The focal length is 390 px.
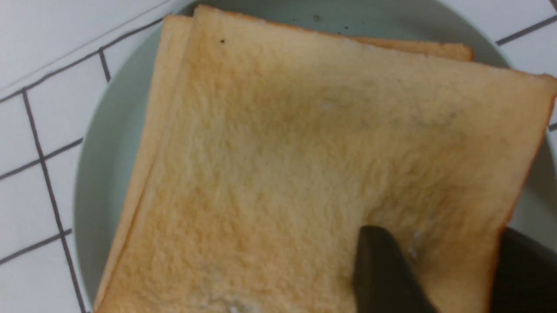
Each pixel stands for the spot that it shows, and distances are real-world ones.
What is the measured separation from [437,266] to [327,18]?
0.121 m

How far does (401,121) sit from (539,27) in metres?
0.092

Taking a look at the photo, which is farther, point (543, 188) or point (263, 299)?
point (543, 188)

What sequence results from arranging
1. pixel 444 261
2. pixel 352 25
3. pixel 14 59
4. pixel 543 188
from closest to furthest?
1. pixel 444 261
2. pixel 543 188
3. pixel 352 25
4. pixel 14 59

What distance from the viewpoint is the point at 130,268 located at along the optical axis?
116 millimetres

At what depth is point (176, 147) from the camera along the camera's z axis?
0.386ft

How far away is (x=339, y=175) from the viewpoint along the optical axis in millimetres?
117

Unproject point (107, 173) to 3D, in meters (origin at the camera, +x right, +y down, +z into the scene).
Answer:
(-0.079, 0.005, 0.181)

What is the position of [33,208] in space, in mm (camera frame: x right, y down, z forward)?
(-121, 23, 194)

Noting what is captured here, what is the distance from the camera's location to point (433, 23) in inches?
6.28

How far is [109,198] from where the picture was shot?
0.184 meters

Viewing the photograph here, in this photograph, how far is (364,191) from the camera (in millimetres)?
116

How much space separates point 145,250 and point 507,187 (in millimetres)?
105

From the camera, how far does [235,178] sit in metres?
0.118

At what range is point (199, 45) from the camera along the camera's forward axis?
121 mm

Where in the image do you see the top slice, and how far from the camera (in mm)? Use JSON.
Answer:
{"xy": [304, 151], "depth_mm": 118}

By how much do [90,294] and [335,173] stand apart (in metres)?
0.127
